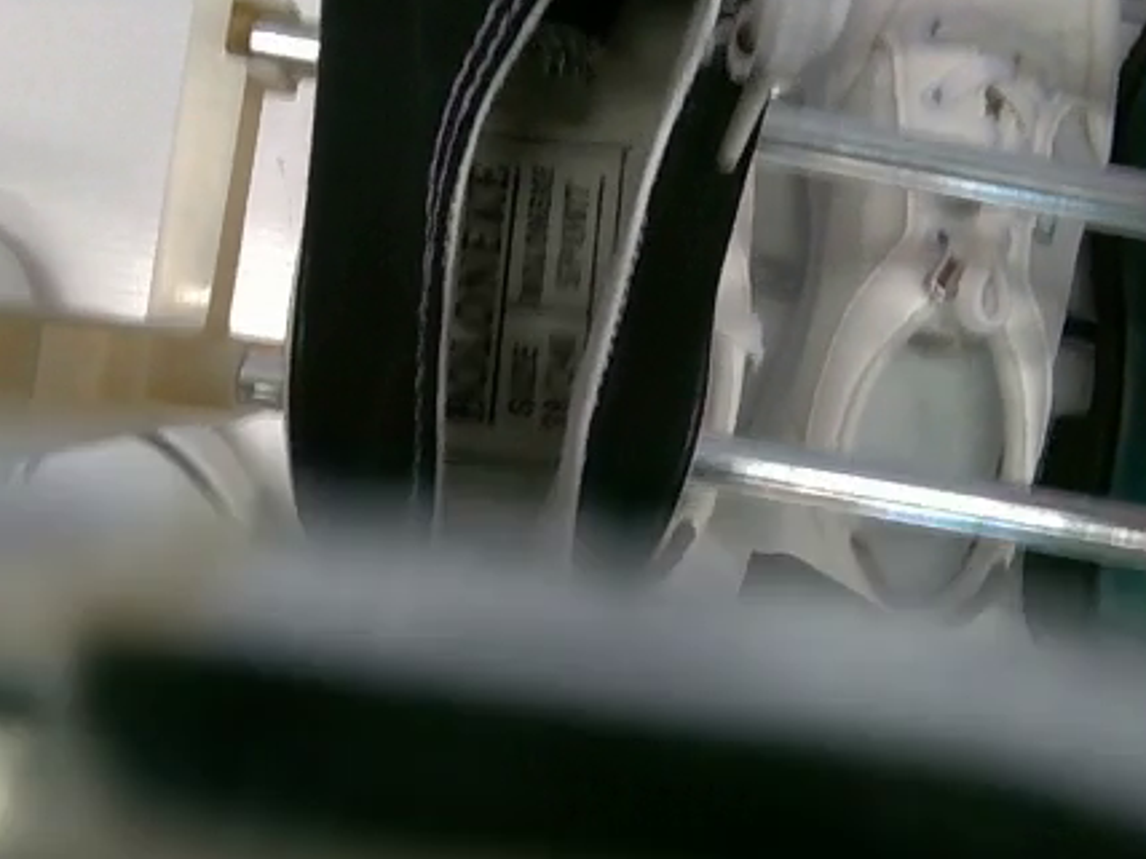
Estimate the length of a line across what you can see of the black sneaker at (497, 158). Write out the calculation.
True size ≈ 5.4 cm
Opposite edges: (314, 144), (744, 177)
Apparent size = √((744 − 314)² + (177 − 144)²) = 431 px
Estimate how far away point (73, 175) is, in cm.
36.1
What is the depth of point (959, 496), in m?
0.186
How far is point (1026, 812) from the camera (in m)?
0.073
